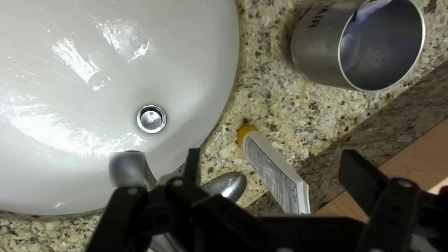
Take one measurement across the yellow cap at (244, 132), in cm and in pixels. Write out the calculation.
Actual size ≈ 2.5 cm
Endpoints: (238, 142), (250, 126)
Size in the image = √((250 − 238)² + (142 − 126)²) = 20 px
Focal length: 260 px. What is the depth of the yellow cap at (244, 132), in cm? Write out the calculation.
Distance from the camera = focal length × actual size / size in the image = 260 × 2.5 / 20 = 32.5 cm
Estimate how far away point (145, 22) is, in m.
0.277
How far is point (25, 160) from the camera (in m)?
0.299
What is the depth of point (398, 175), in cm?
26.2
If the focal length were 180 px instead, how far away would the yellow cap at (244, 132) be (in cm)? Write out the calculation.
Distance from the camera = focal length × actual size / size in the image = 180 × 2.5 / 20 = 22.5 cm
